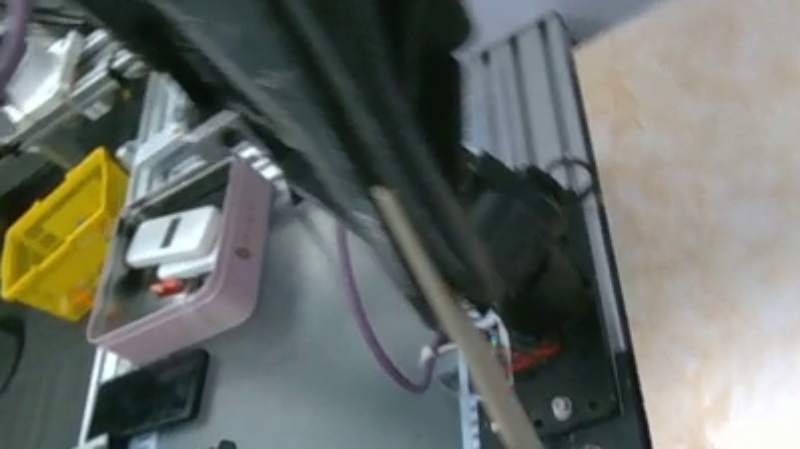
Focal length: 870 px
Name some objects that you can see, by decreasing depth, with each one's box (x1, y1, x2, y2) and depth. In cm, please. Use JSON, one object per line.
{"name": "yellow plastic basket", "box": [0, 148, 128, 321], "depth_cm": 254.6}
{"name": "pink plastic bin", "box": [86, 158, 275, 367], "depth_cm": 83.9}

